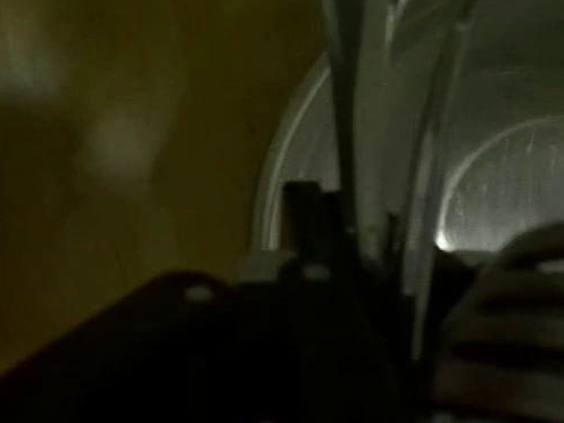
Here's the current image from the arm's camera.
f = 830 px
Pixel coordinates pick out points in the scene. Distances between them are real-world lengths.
### Could you work out the distance between pixel [132, 162] and pixel [9, 85]?
around 0.079 m

### What's the camera depth reading for pixel [157, 182]?
around 0.400 m

### Can you see whether pixel [488, 130] or pixel [132, 162] is farther from the camera?
pixel [132, 162]

### Report the depth value at pixel [9, 85].
around 0.414 m

### how far pixel [192, 42] from pixel [488, 130]
around 0.141 m

### Are the camera and pixel [142, 57] more than 0.52 m apart?
no

